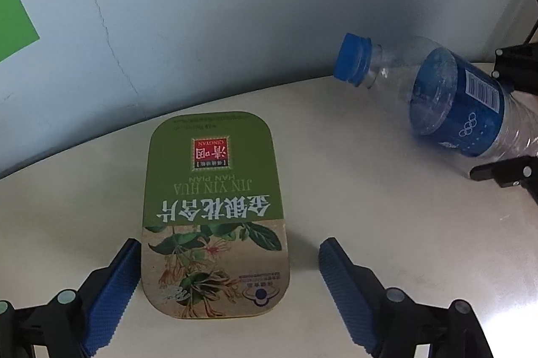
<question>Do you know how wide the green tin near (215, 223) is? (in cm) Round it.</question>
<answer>6</answer>
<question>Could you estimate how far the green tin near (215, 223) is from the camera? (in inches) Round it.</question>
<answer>4</answer>
